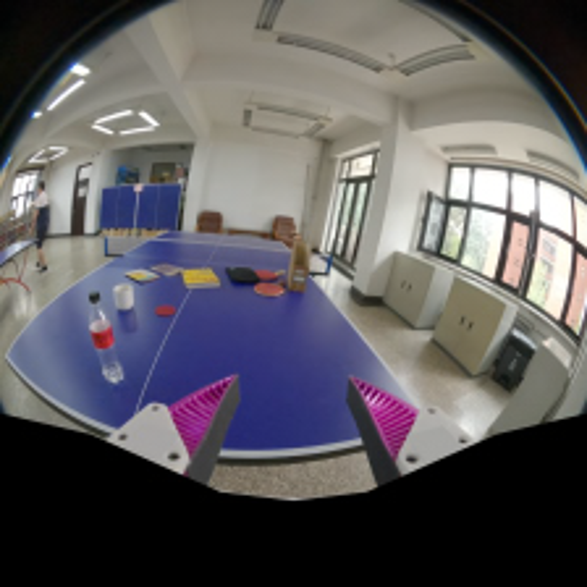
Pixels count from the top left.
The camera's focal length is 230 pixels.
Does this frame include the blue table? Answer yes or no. Yes.
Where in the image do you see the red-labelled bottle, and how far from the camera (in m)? (x=106, y=336), 0.38m
